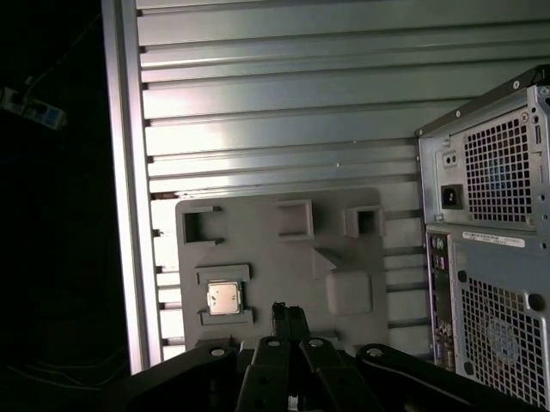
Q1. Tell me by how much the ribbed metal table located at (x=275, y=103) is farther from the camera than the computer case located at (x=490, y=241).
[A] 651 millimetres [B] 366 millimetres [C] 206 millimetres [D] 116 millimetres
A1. D

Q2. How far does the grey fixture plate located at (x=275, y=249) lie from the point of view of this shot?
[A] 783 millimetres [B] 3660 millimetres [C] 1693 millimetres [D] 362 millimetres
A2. D

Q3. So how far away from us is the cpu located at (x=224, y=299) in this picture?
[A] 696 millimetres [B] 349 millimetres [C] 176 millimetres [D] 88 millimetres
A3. B

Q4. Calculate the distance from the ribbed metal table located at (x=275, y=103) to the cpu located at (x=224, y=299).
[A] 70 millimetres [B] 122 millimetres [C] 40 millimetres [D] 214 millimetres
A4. D

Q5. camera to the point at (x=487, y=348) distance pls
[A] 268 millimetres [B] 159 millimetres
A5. A

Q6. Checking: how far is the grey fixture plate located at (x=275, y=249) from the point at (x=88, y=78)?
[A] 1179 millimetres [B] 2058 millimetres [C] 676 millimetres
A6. A

